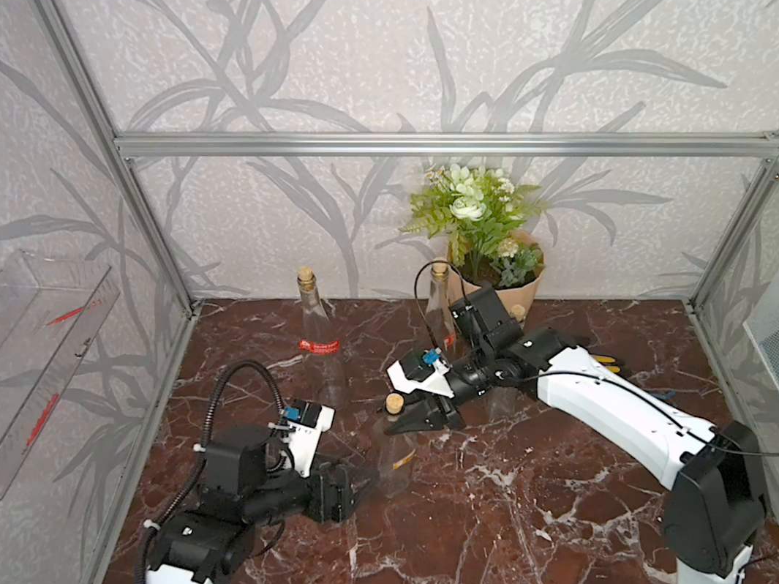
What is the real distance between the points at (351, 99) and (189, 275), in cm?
55.7
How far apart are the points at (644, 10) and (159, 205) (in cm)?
92.5
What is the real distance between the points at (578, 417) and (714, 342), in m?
0.79
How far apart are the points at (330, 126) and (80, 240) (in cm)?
46.6
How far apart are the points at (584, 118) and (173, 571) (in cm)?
92.5
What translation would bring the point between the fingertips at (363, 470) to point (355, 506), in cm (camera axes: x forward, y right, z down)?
-7.4, -0.2, 2.9
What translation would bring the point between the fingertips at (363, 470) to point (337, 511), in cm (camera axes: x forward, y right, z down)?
-9.0, -2.2, 3.1
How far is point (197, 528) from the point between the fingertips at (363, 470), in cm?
25.1
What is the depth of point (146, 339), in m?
1.12
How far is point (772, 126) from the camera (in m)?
0.95
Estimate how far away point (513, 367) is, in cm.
62.7
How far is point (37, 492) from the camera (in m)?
0.81
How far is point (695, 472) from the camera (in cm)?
47.9
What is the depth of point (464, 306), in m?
0.68
